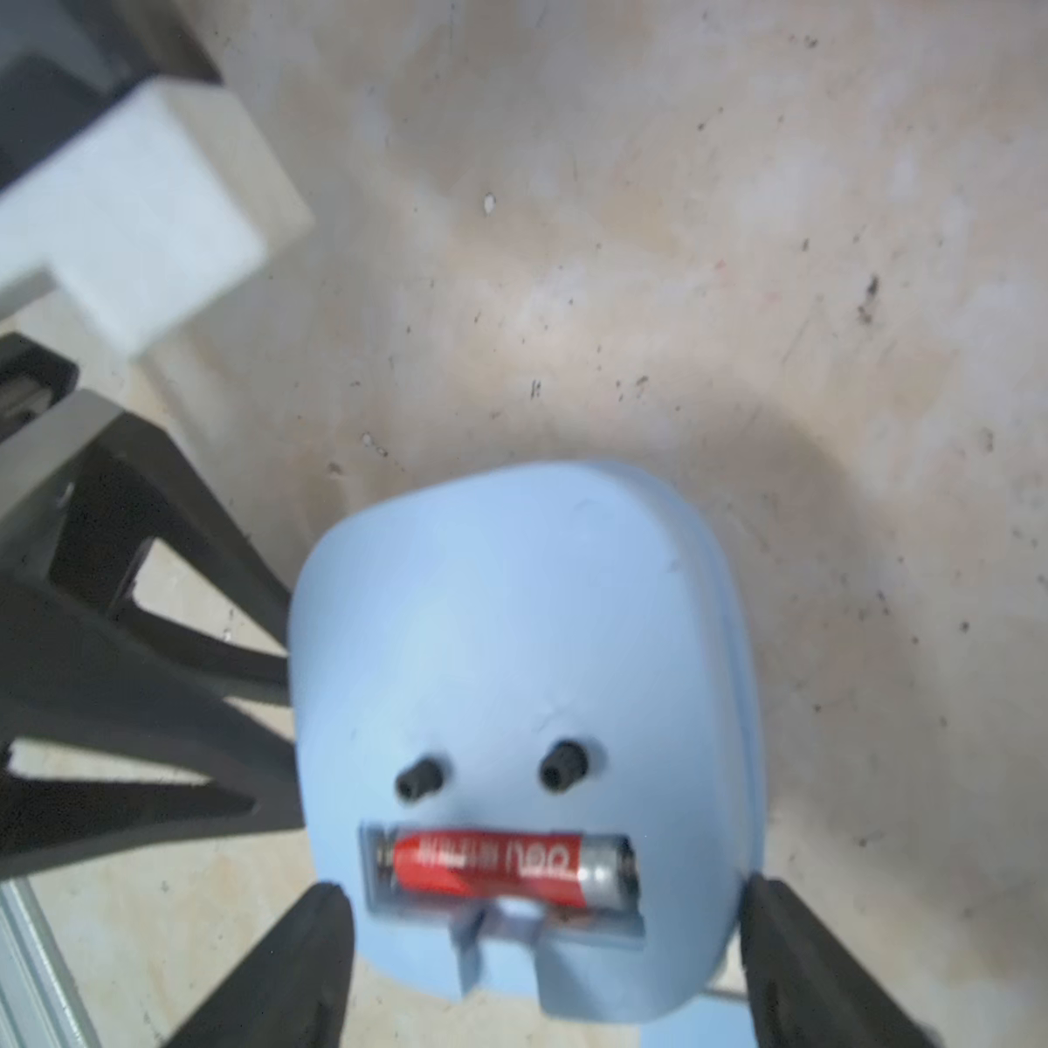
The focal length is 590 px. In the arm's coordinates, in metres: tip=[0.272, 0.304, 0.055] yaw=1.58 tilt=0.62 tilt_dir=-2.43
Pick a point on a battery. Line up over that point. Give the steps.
Battery: pixel (511, 865)
Going straight down, the gripper lands at: (552, 890)
Gap right in the picture ≈ -0.007 m
Gap up in the picture ≈ 0.002 m
Picture right, in the arm's axes = (cos(yaw), sin(yaw)) = (cos(1.58), sin(1.58)) = (-0.009, 1.000)
Picture up, in the arm's axes = (-sin(yaw), cos(yaw)) = (-1.000, -0.009)
Move = gap right · picture right + gap up · picture up = -0.007 · (-0.009, 1.000) + 0.002 · (-1.000, -0.009) = (-0.002, -0.007) m
Goal = tip + move = (0.272, 0.304) + (-0.002, -0.007) = (0.270, 0.297) m
Distance to move = √((-0.002)² + (-0.007)²) = 0.007 m
Already lined up (within 0.02 m)? 0.007 < 0.02, so yes
